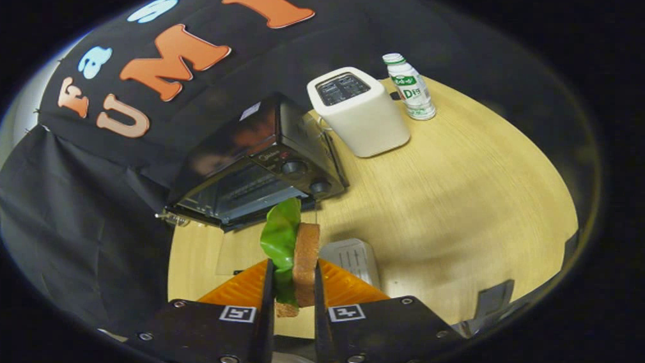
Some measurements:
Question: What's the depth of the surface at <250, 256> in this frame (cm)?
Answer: About 42.4 cm.

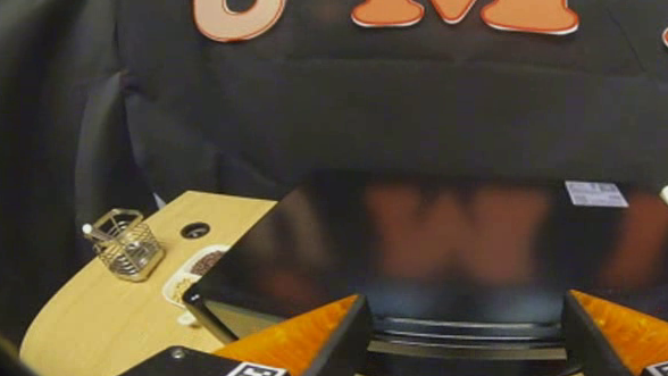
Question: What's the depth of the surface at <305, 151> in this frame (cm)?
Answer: About 68.5 cm.

